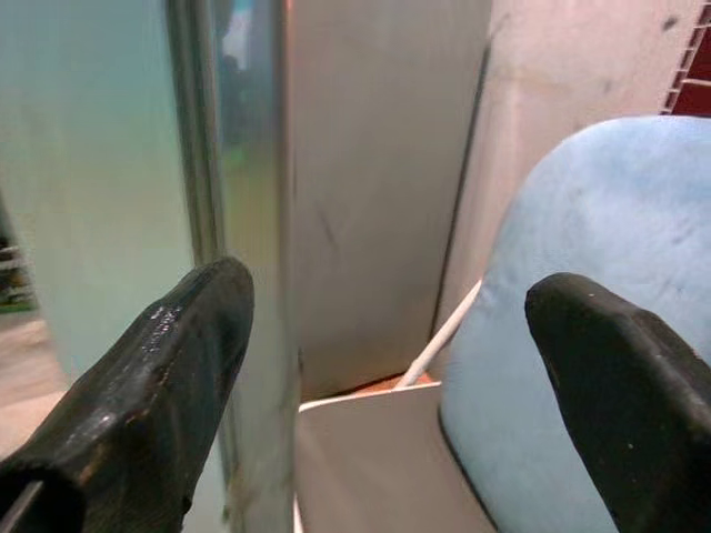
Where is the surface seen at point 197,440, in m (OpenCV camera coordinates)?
(-0.025, 0.029, 0.072)

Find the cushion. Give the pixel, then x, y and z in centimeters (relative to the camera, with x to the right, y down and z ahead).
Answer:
(600, 221), at (24.9, -4.0, 44.9)

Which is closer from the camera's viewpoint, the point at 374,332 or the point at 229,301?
the point at 229,301

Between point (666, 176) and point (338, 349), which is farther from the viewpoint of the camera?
point (338, 349)

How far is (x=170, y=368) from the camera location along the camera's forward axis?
6.3cm

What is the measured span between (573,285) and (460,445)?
0.505m

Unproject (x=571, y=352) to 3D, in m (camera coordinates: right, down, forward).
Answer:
(0.042, 0.018, 0.086)

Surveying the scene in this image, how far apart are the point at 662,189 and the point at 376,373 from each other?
2.344 ft

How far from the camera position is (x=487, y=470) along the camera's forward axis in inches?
19.12

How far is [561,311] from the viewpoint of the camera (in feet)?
0.297

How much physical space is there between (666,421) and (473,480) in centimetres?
51.7

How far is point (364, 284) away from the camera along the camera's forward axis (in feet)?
2.901

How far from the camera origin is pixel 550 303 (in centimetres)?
9.5

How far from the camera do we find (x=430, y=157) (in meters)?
0.854

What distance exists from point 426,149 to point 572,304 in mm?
794

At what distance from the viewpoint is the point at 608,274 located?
16.53 inches

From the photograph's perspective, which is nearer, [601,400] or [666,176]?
[601,400]

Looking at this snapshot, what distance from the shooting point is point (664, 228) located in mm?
395
